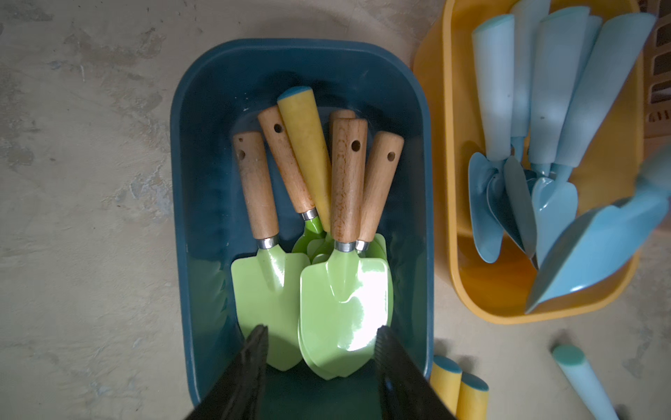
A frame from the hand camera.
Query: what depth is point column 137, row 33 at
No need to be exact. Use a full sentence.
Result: Judging by eye, point column 137, row 33 is 19 cm from the camera.
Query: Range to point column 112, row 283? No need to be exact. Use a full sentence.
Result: The photo places point column 112, row 283 at a depth of 20 cm.
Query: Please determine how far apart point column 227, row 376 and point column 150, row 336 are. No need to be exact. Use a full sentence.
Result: The estimated distance from point column 150, row 336 to point column 227, row 376 is 19 cm.
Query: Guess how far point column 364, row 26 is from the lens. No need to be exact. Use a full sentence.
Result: Point column 364, row 26 has a depth from the camera of 21 cm.
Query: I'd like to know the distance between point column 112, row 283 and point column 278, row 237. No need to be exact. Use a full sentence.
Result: Point column 278, row 237 lies at a distance from point column 112, row 283 of about 14 cm.
